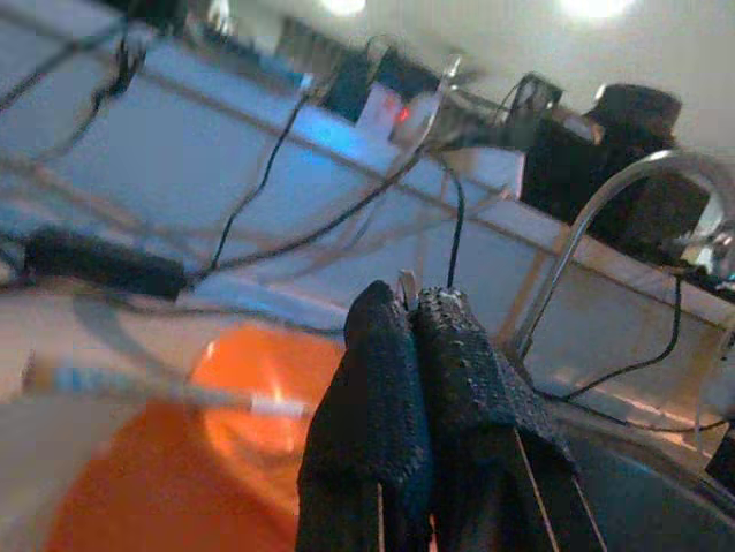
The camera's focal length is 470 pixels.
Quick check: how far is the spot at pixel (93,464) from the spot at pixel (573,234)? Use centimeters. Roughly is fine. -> The distance is about 52 cm.
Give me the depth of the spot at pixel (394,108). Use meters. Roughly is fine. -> Around 0.55 m.
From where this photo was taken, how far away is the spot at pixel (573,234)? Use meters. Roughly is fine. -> The camera is 0.55 m from the spot at pixel (573,234).
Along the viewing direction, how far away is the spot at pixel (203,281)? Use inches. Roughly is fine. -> It's 19 in away.
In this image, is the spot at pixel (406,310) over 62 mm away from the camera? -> Yes.
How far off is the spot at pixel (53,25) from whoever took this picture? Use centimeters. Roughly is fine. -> I'd say 40 cm.
